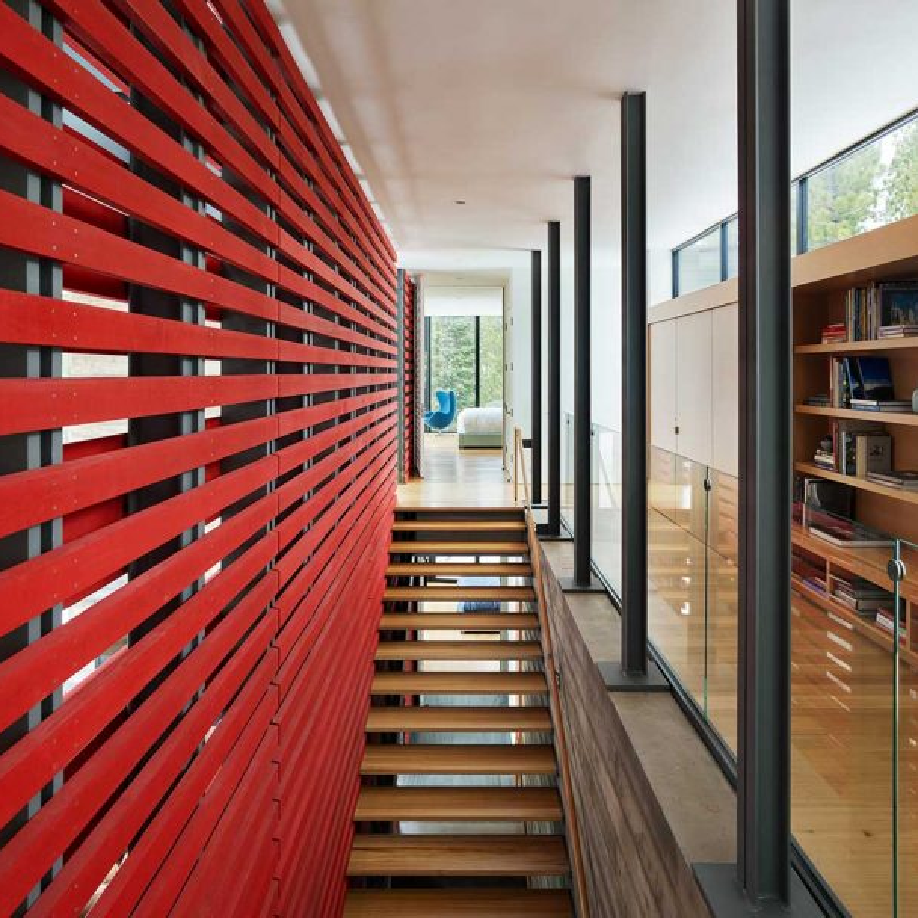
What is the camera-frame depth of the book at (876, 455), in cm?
475.0
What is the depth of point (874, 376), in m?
4.711
